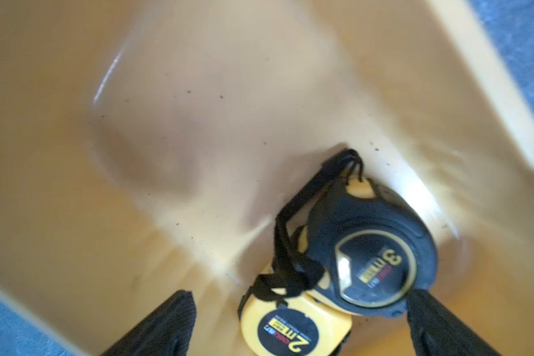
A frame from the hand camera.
<question>How much distance separates the camera from the tape measure? No need to be exact.</question>
<answer>10 centimeters</answer>
<question>Give me the longest visible dimension of the tape measure. No need to be exact.</question>
<answer>12 centimeters</answer>
